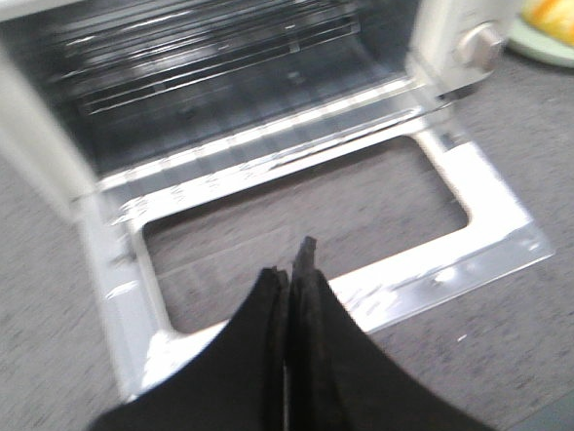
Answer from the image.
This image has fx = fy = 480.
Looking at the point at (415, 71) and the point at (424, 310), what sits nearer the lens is the point at (424, 310).
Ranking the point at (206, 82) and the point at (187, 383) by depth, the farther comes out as the point at (206, 82).
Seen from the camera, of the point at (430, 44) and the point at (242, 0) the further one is the point at (242, 0).
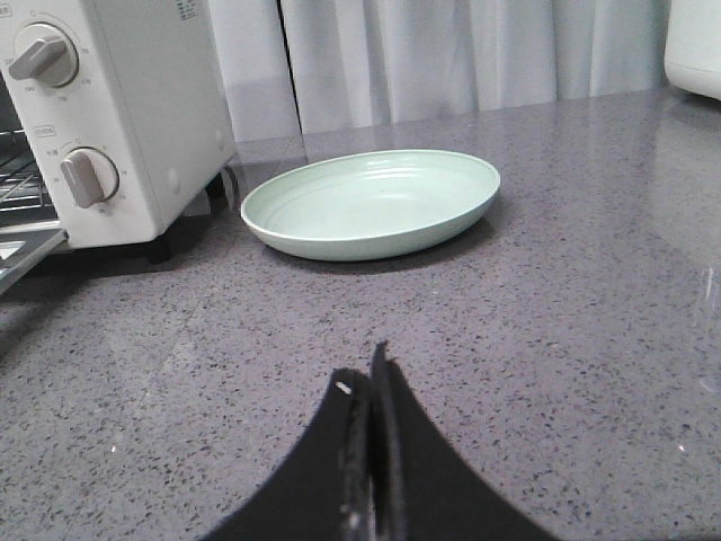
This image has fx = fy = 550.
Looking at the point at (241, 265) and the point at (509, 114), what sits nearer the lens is the point at (241, 265).
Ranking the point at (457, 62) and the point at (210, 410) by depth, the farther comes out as the point at (457, 62).
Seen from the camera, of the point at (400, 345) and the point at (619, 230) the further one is the point at (619, 230).
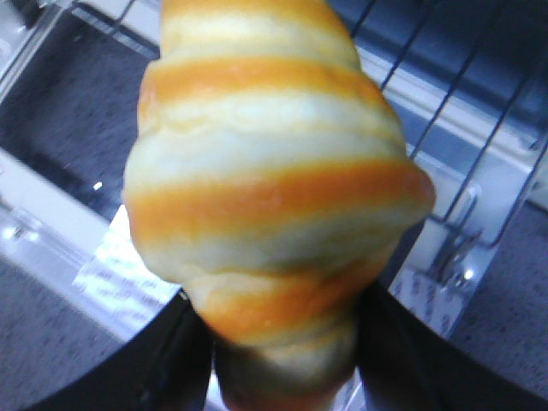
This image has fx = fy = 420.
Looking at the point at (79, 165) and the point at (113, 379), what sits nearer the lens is the point at (113, 379).
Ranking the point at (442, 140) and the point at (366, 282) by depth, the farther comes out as the point at (442, 140).
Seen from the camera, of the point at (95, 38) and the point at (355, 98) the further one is the point at (95, 38).
